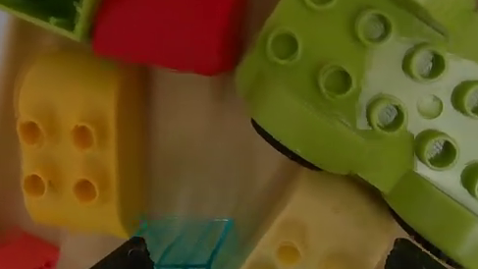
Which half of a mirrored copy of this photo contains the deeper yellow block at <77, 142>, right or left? Right
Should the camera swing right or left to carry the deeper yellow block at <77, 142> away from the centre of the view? Right
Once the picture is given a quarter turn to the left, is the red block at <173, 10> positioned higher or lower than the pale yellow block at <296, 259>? Lower
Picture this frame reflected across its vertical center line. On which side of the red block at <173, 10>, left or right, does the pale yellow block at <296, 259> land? Left
